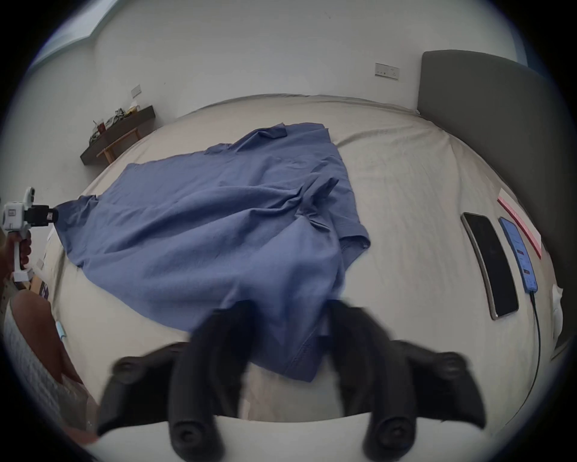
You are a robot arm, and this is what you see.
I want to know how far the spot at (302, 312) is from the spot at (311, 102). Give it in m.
~0.881 meters
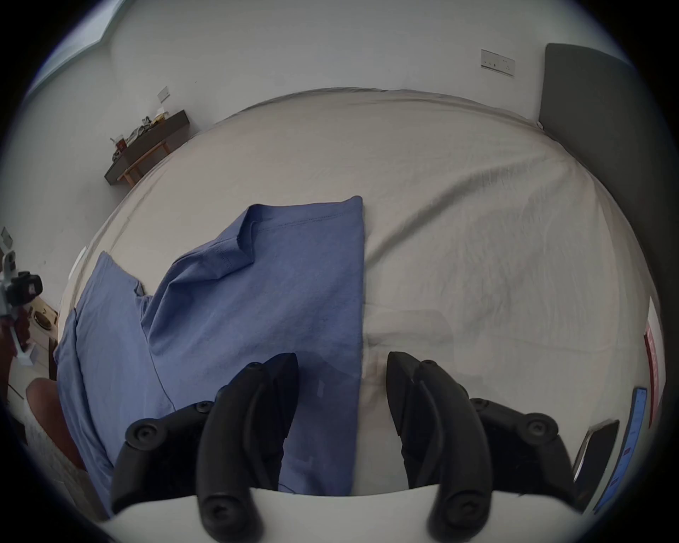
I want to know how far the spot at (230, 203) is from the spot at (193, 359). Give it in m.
~0.184 meters
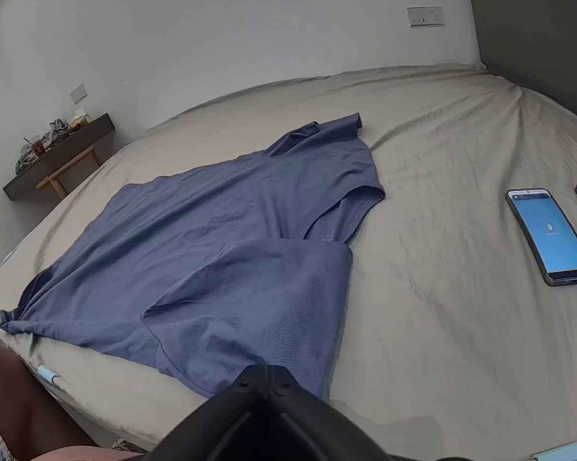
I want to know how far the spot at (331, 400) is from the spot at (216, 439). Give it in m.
~0.159 meters
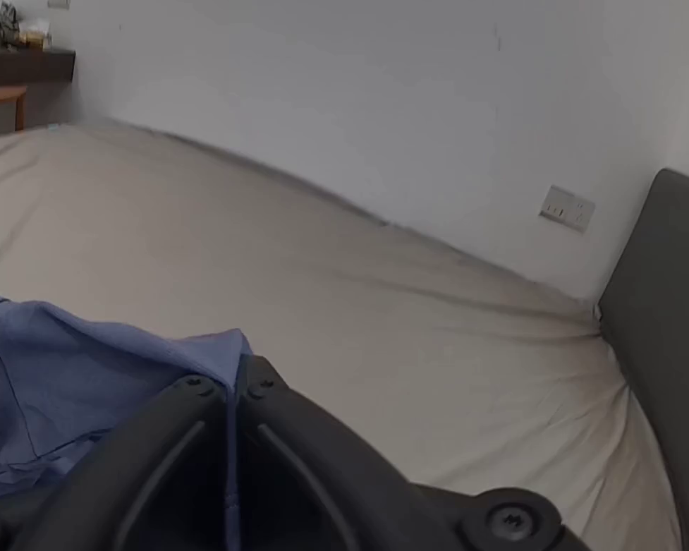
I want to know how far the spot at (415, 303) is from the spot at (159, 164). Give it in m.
~0.834 meters
